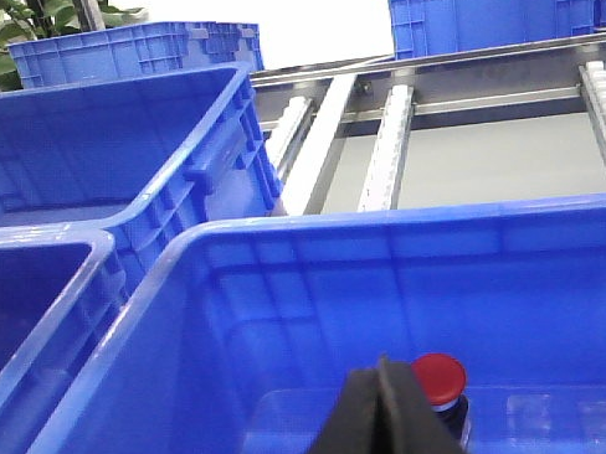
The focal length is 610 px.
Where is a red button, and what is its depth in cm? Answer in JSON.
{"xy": [438, 371], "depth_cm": 38.5}
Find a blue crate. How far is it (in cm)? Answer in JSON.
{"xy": [160, 47], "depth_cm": 145.4}
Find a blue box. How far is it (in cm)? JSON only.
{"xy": [44, 340], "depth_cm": 34.5}
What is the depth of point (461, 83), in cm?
101.6
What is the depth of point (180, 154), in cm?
52.0
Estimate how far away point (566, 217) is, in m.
0.361
